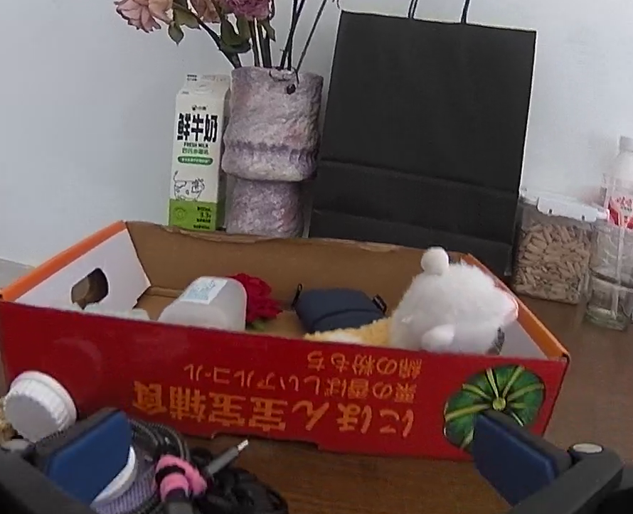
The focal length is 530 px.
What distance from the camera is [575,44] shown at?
2.085 ft

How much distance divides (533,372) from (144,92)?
0.787 meters

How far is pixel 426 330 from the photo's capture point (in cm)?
25.8

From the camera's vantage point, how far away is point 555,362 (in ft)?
0.870

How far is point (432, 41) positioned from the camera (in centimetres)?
60.7

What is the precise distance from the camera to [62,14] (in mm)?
857

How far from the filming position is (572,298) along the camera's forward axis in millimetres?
612

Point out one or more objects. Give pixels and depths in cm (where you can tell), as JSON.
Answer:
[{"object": "white plush toy", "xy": [452, 306], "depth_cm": 25.4}, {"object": "red cardboard box", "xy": [303, 394], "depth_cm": 27.0}, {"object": "navy pouch", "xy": [335, 309], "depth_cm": 42.0}, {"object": "white bottle", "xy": [207, 302], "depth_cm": 30.3}, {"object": "milk carton", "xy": [198, 160], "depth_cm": 73.2}, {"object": "glass", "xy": [612, 291]}]

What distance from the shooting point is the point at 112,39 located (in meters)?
0.839

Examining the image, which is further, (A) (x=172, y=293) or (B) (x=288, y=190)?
(B) (x=288, y=190)

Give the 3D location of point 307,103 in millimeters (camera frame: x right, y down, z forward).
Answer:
(-11, -201, 672)

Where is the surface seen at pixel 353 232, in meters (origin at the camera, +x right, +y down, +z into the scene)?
(0.047, -0.031, 0.669)

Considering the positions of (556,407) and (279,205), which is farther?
(279,205)

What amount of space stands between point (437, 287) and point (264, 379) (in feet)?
0.327

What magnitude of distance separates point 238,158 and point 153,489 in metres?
0.540

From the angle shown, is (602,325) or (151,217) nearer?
(602,325)

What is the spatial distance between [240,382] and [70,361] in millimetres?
96

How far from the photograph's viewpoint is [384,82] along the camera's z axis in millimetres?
631
